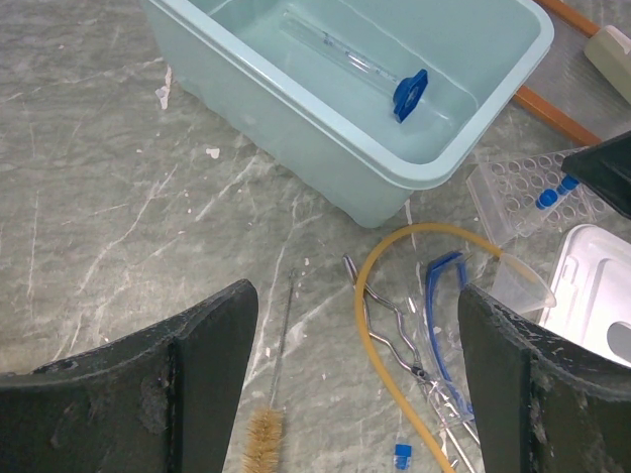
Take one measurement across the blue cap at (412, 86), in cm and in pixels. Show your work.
Actual size ≈ 4.8 cm
Endpoints: (396, 114), (422, 70)
Size in the image = √((422 − 396)² + (114 − 70)²) = 51 px
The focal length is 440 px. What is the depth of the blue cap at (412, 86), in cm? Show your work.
Depth = focal length × actual size ÷ size in the image = 440 × 4.8 ÷ 51 = 41.4 cm
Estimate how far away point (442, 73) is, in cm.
43.0
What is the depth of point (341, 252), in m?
0.391
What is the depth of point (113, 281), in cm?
34.2
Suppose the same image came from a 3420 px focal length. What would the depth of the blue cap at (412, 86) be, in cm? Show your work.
Depth = focal length × actual size ÷ size in the image = 3420 × 4.8 ÷ 51 = 321.9 cm
